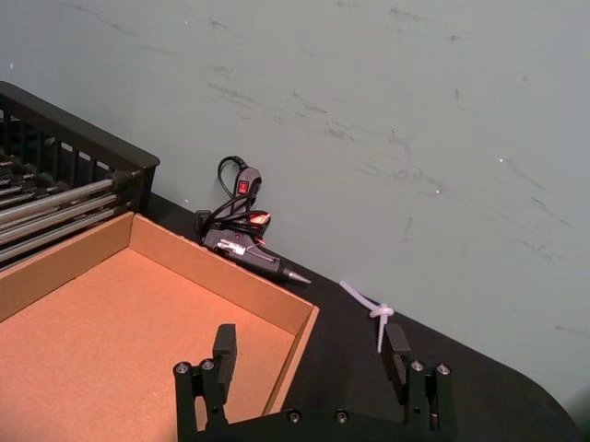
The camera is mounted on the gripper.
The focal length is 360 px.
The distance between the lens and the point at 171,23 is 392mm.
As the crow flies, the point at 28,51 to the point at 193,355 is 464mm.
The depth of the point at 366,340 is 369mm.
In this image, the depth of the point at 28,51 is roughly 467mm.
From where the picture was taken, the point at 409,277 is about 409mm away.
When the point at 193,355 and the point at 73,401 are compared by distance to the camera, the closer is the point at 73,401.
